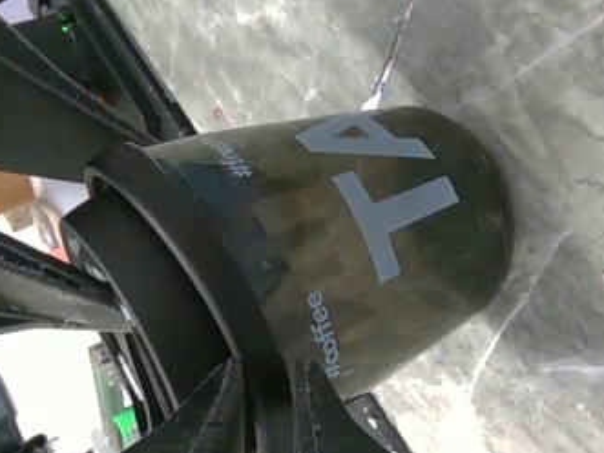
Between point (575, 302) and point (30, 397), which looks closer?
point (575, 302)

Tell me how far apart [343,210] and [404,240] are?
0.02 meters

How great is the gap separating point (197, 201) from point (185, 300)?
0.02m

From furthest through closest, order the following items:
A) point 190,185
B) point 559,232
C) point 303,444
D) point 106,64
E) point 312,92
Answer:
point 106,64 → point 312,92 → point 559,232 → point 190,185 → point 303,444

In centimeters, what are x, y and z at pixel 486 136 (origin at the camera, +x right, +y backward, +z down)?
(5.1, -20.0, -2.5)

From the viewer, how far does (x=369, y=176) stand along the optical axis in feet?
0.57

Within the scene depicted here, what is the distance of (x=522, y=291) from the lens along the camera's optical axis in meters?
0.21

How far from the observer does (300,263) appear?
15.5 cm

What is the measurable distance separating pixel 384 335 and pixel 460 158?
0.176ft

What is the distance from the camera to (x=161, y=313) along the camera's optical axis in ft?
0.49

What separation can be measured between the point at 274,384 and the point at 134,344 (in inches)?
1.78

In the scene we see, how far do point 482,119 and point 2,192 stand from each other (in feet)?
2.47

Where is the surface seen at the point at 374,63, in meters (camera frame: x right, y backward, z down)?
(0.023, -0.232, -0.051)

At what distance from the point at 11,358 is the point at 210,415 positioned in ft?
8.29

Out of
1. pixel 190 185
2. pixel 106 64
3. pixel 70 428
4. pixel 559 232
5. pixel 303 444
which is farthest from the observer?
pixel 70 428

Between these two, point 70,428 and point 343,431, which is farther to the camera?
point 70,428

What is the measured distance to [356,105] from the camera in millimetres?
249

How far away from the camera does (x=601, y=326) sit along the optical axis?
0.19m

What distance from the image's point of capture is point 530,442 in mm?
227

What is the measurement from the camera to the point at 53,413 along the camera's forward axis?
2344mm

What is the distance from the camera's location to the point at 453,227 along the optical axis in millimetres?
181

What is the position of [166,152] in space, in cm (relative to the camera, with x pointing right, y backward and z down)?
(-3.0, -16.4, -1.6)

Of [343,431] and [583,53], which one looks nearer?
[343,431]
